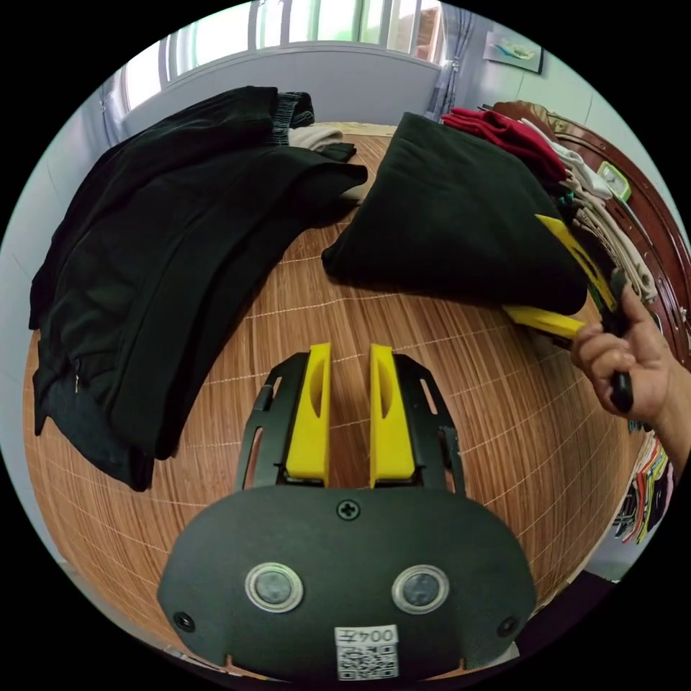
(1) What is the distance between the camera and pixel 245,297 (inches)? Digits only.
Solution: 7.2
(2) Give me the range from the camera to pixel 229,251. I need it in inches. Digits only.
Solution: 6.4
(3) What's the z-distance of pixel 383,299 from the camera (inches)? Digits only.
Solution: 7.8
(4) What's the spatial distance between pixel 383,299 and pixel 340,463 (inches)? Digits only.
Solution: 6.0
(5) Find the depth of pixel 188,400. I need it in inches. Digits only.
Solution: 5.7
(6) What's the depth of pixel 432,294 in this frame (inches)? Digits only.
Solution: 8.1
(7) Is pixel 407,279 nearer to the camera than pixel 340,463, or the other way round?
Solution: pixel 340,463
